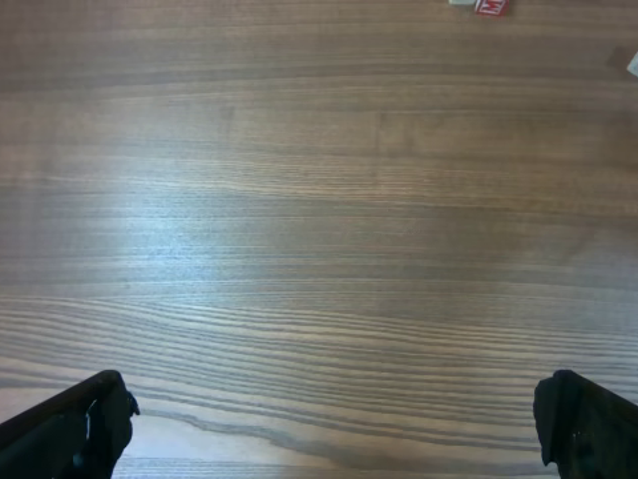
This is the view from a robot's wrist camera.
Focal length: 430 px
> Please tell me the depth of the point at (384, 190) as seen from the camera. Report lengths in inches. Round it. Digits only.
18
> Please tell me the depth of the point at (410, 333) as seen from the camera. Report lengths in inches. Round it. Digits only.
17
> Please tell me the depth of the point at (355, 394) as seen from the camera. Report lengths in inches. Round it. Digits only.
17
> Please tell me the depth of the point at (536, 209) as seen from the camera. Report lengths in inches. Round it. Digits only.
18
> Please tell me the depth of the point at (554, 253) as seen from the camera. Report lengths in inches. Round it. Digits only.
17
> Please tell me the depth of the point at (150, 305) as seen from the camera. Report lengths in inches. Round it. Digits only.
18
